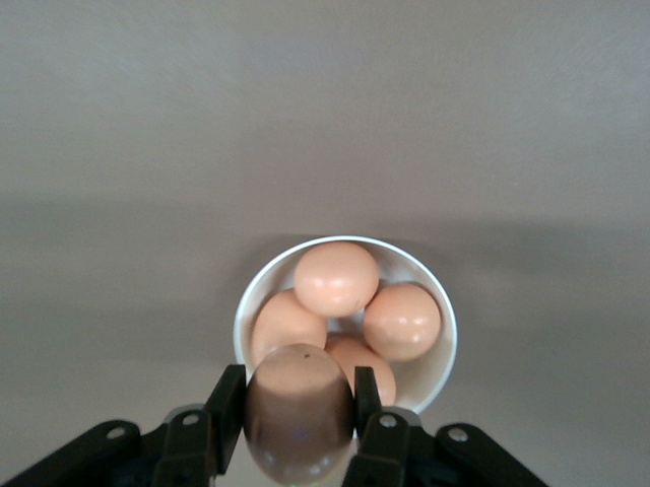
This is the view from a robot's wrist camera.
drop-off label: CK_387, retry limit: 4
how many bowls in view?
just one
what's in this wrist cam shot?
A black gripper is holding a brown egg in front of a white bowl with more eggs in it, on a plain grey surface.
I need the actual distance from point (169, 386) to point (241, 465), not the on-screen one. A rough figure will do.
Approximately 8 centimeters
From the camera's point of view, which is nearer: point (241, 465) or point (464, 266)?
Point (464, 266)
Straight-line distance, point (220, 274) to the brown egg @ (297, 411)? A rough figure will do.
Approximately 13 centimeters
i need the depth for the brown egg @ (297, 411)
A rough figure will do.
Approximately 14 centimeters
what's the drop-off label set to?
The drop-off label is CK_387.
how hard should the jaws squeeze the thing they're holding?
very gently, it can crack
